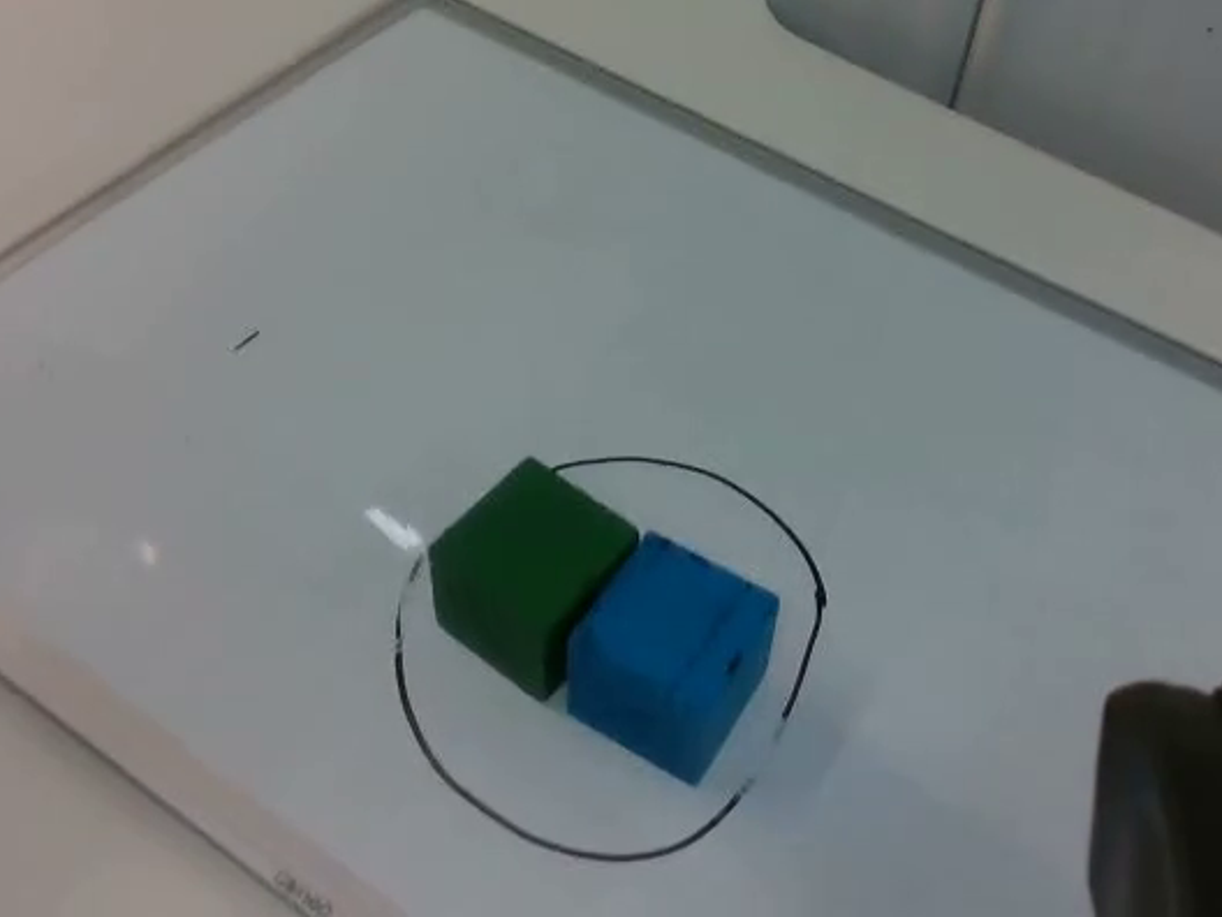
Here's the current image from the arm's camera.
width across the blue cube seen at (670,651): 6 centimetres
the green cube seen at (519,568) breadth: 5 centimetres
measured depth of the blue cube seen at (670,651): 43 centimetres
